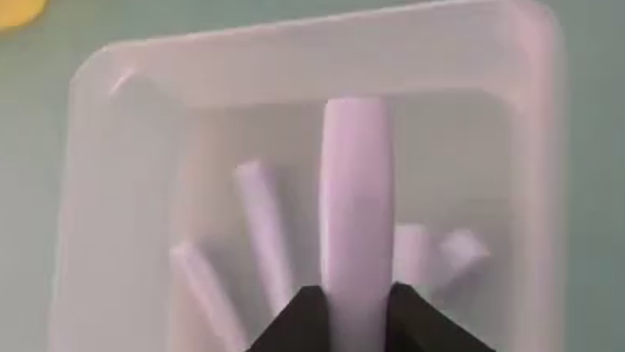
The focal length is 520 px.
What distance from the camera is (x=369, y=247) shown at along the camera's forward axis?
104 millimetres

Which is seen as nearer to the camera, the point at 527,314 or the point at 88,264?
the point at 527,314

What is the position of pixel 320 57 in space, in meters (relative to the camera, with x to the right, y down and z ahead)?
(0.004, -0.056, 0.255)

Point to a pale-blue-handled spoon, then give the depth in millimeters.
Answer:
[354,197], 106 millimeters

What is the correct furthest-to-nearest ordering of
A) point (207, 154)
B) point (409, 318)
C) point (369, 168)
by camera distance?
point (207, 154), point (369, 168), point (409, 318)

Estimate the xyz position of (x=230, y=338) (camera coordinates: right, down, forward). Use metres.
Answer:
(-0.040, 0.078, 0.245)

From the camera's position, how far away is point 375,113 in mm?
112

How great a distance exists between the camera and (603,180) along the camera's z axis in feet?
0.70

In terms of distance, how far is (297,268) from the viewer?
0.25 metres

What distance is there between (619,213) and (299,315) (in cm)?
17.4

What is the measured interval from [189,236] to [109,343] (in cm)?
7.6

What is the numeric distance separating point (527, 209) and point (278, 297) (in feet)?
0.38

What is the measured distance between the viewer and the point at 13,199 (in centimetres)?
31.8

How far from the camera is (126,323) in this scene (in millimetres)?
276

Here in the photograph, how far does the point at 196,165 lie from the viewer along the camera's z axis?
0.28 meters

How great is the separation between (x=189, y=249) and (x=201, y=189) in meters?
0.03

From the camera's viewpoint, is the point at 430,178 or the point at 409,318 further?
the point at 430,178

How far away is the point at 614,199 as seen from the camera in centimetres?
21.0
